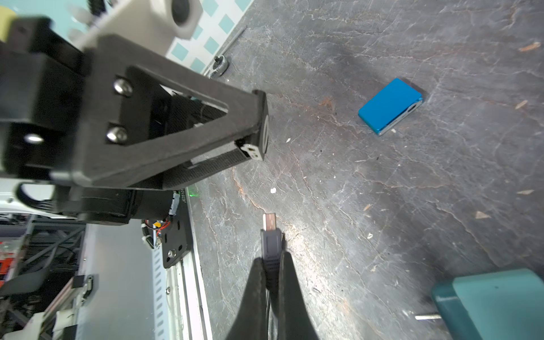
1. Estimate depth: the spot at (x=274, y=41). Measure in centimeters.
30.5 cm
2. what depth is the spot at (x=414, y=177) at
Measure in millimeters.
150 mm
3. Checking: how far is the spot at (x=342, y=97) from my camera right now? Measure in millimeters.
206 mm
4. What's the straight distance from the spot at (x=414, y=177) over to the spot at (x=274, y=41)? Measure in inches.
10.6 in
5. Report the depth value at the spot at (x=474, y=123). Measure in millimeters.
137 mm
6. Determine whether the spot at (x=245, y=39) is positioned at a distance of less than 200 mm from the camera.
nope
